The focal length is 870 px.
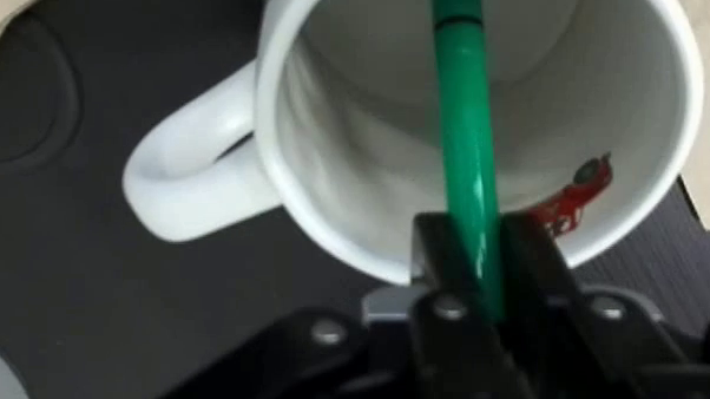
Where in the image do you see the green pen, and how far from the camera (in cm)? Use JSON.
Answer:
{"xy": [465, 104], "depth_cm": 19.6}

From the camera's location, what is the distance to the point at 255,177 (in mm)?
202

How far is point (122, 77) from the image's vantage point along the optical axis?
287 mm

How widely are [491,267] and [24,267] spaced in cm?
22.2

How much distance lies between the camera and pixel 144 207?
215mm

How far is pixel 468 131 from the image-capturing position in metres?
0.19

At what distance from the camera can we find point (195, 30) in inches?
10.97

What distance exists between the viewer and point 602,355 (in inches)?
4.59

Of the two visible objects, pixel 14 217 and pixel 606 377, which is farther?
pixel 14 217

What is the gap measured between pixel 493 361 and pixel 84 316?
0.873ft

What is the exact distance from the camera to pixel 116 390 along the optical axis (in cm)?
36.6

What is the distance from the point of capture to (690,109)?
0.631ft

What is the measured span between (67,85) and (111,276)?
0.08 meters

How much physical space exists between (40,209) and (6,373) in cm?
13.2

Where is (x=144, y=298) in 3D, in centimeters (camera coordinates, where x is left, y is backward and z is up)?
(8.3, -33.9, -3.9)

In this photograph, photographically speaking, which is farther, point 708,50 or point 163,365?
point 163,365

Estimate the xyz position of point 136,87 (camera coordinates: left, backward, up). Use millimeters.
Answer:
(74, -289, 38)

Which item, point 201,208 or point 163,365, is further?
point 163,365
